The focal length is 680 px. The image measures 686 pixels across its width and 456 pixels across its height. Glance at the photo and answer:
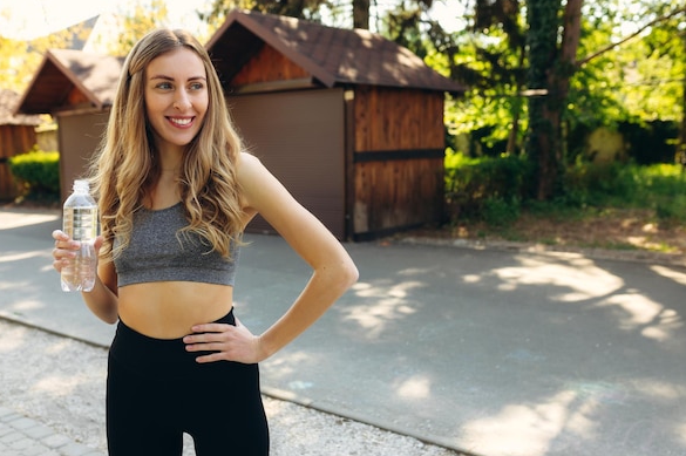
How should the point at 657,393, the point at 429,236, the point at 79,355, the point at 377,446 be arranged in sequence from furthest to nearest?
the point at 429,236, the point at 79,355, the point at 657,393, the point at 377,446

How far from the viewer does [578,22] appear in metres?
15.1

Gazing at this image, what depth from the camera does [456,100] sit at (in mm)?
16871

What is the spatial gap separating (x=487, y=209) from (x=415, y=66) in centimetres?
317

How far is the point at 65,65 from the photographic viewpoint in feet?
51.7

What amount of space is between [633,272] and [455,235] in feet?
13.2

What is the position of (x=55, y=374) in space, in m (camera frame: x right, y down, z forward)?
(-2.23, 1.14, 5.22)

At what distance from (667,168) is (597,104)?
893 centimetres

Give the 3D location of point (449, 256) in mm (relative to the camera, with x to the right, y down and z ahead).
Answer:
(1610, 424, 10229)

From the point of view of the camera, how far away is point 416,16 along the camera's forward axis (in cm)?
1787

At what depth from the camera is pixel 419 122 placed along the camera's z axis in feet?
42.6

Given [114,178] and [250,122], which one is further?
[250,122]

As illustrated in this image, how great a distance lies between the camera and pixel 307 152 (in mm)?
12426

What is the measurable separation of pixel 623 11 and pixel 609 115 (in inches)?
163

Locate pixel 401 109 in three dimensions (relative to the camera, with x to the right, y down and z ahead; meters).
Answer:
(1.09, -2.20, 12.53)

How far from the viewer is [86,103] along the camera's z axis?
54.2 feet

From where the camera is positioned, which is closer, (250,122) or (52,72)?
(250,122)

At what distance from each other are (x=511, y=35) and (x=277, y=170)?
804 cm

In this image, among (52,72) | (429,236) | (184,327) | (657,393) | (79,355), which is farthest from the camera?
(52,72)

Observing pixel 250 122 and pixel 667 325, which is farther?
pixel 250 122

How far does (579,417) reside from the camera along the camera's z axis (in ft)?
13.7

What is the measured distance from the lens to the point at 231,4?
19.3 meters

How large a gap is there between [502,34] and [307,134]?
8.53 meters
